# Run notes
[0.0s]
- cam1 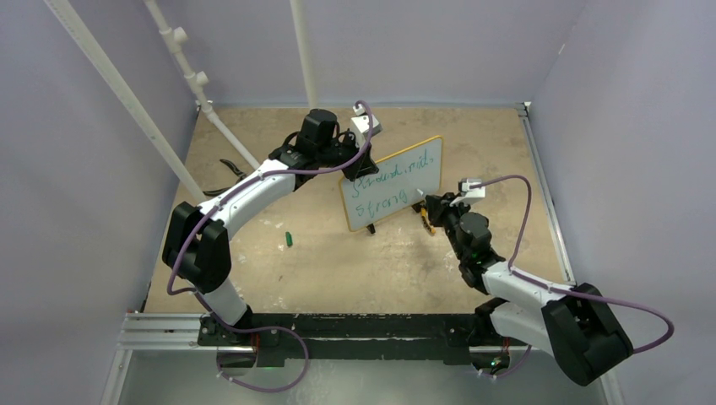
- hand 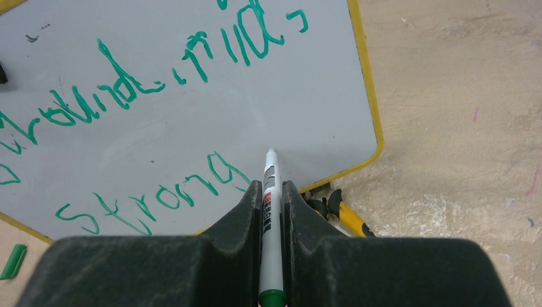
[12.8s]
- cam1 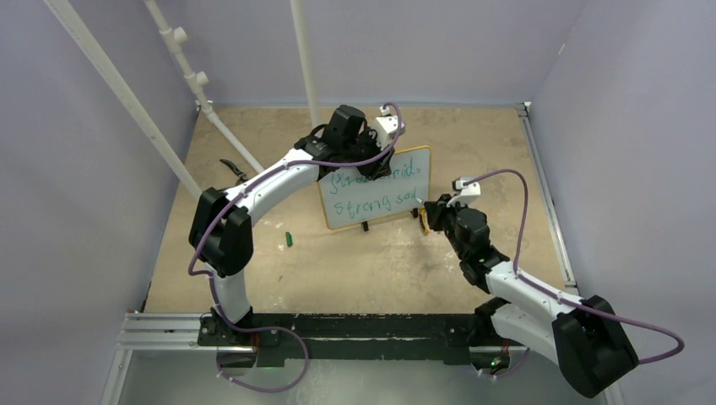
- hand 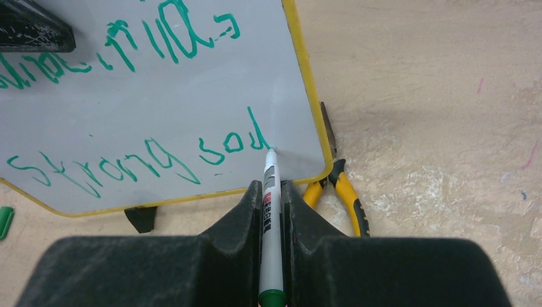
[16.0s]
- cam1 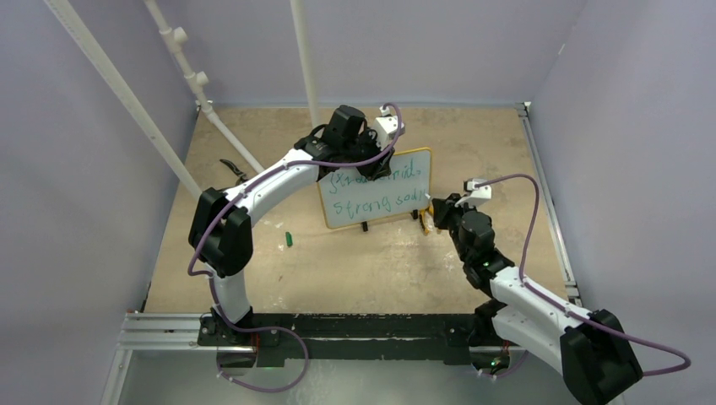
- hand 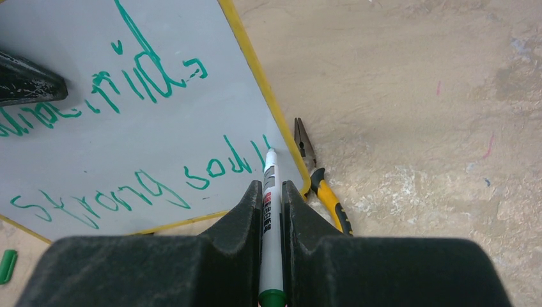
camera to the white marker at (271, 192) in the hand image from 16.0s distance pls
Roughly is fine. 14 centimetres
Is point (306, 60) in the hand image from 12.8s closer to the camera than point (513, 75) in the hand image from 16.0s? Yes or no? Yes
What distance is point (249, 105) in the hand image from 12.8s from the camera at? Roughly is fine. 18 centimetres
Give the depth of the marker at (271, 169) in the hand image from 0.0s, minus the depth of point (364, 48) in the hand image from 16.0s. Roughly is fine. -16 centimetres
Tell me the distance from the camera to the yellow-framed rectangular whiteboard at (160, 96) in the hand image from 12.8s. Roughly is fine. 18 centimetres
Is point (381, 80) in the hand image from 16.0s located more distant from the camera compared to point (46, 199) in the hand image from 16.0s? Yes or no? Yes
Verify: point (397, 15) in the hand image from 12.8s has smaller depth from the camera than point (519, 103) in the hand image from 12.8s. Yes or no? No
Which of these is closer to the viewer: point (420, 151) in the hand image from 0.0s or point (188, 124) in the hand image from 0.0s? Point (188, 124) in the hand image from 0.0s
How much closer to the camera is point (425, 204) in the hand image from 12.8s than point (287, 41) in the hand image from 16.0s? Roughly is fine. 15 centimetres
